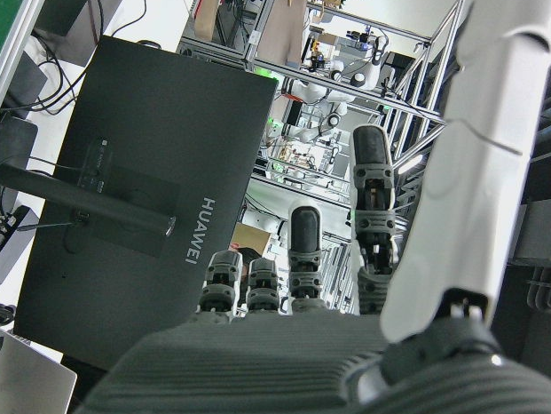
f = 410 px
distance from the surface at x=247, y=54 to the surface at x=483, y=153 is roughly 233.0 centimetres
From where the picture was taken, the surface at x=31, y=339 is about 68.0 centimetres away.
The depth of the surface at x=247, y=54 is 224.9 centimetres.
